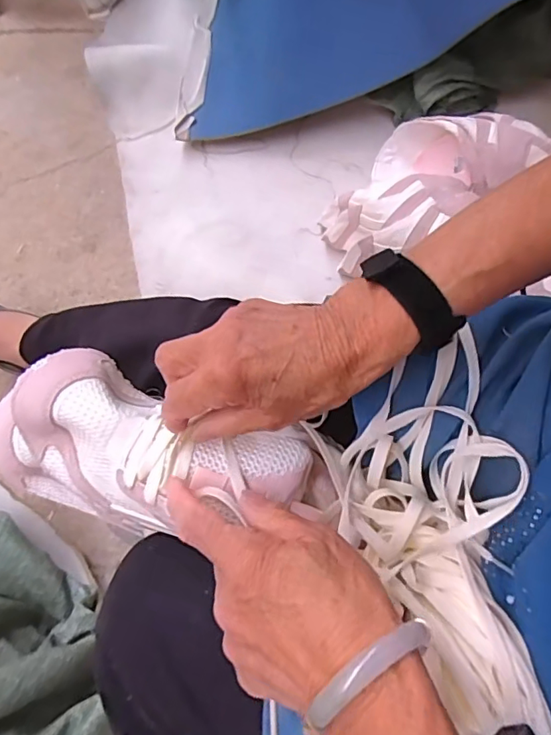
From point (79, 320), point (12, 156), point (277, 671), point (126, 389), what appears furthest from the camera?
point (12, 156)

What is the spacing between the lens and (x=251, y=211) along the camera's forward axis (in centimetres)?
80.3

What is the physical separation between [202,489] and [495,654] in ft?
0.573

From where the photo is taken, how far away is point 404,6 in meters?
0.962

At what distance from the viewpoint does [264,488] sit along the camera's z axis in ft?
1.082

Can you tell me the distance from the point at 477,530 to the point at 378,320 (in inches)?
5.37

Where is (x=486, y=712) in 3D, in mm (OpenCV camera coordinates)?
(103, 165, 279)

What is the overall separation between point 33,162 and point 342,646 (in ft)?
2.984

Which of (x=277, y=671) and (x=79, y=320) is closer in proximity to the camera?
(x=277, y=671)

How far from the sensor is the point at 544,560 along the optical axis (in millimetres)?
303

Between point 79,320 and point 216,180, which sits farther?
point 216,180

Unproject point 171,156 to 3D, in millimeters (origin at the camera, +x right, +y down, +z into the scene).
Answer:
(-179, -364, 846)

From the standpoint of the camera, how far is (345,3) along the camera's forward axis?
3.157 feet

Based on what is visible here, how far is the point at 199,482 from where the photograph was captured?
0.327 meters

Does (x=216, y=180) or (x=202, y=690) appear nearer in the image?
(x=202, y=690)

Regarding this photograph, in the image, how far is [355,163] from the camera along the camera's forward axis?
32.59 inches

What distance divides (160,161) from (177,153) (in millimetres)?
32

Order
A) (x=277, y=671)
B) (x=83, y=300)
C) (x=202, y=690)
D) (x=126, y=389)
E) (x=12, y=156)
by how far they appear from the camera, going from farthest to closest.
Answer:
(x=12, y=156) > (x=83, y=300) > (x=126, y=389) > (x=202, y=690) > (x=277, y=671)

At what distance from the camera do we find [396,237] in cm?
61.5

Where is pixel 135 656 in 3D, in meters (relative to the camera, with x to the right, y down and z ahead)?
(-0.082, 0.166, 0.336)

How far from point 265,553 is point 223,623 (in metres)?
0.037

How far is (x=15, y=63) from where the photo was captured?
0.943m

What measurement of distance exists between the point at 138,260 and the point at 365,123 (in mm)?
440
